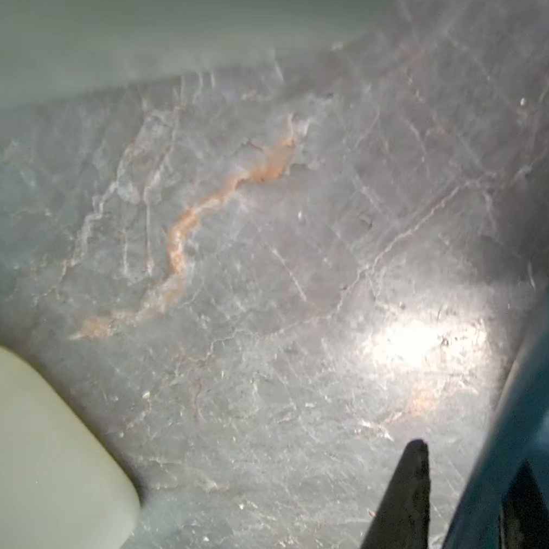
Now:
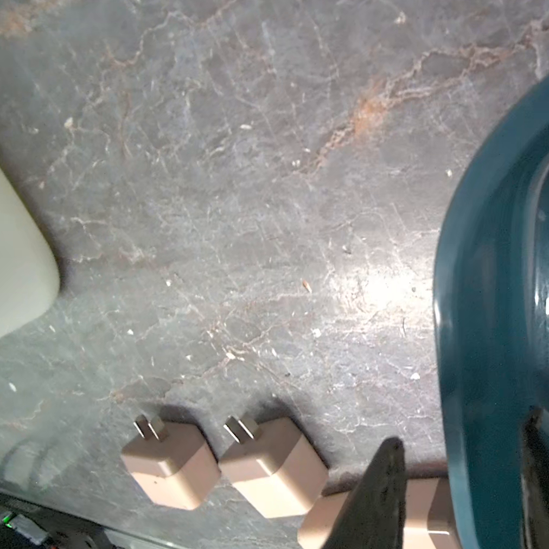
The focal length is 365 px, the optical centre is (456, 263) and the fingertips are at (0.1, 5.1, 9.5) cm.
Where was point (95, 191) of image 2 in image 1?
[171, 441]
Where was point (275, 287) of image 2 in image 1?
[343, 514]
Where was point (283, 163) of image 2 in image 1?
[345, 431]
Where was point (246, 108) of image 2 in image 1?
[308, 393]
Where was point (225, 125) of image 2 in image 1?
[291, 403]
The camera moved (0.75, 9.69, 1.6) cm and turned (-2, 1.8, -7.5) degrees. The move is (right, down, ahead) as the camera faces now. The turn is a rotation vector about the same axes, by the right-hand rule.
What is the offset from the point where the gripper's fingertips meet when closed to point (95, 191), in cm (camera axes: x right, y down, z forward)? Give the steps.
Same point in image 1: (171, 441)
Lens distortion: small, but non-square pixels can throw off triangulation
Depth ≈ 18.4 cm
Right of the camera ≈ -18.3 cm
Down from the camera ≈ -3.4 cm
From the fingertips = (right, down, depth) − fingertips = (-18.3, -3.4, 18.4) − (0.1, 5.1, 9.5) = (-18.4, -8.5, 8.9) cm
Would the fingertips close on that exact spot? no
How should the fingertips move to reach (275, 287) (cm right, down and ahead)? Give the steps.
Same point in image 1: (343, 514)
Lens distortion: small, but non-square pixels can throw off triangulation
Depth ≈ 17.9 cm
Right of the camera = (x − centre x) × depth ÷ focal length = (275 − 456) × 17.9 ÷ 365 = -8.9 cm
Down from the camera = (y − centre y) × depth ÷ focal length = (287 − 263) × 17.9 ÷ 365 = 1.2 cm
From the fingertips = (right, down, depth) − fingertips = (-8.9, 1.2, 17.9) − (0.1, 5.1, 9.5) = (-9.0, -3.9, 8.4) cm
Would the fingertips close on that exact spot? no
